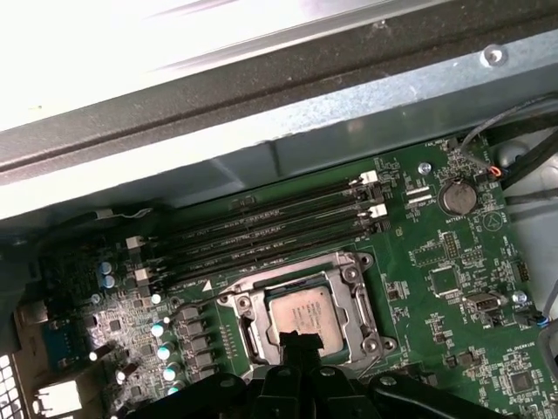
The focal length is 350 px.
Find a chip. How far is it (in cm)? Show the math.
Location: (305, 312)
Opposite edges: (275, 333), (336, 316)
Size in pixels = √((336 - 275)² + (333 - 316)²) = 63 px
Actual size ≈ 3.9 cm
Depth = focal length × actual size / size in pixels = 350 × 3.9 / 63 = 21.7 cm
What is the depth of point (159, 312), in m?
0.224
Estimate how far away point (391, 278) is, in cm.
21.9
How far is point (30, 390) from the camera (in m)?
0.196
